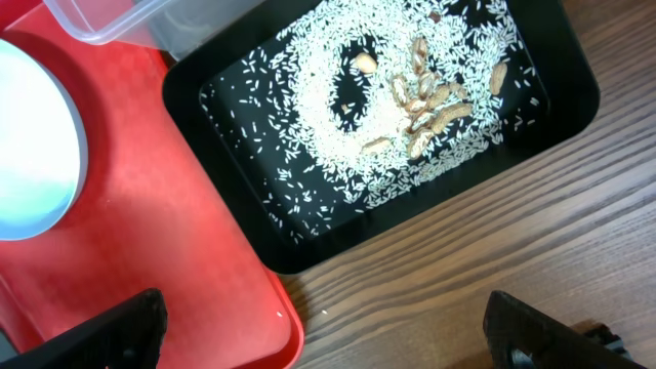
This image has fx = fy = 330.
**Question:** Give me the depth of the black tray located at (566, 90).
**Answer:** ~9.4in

**Question:** right of the claw: the black tray located at (566, 90)? True or false?
**Answer:** True

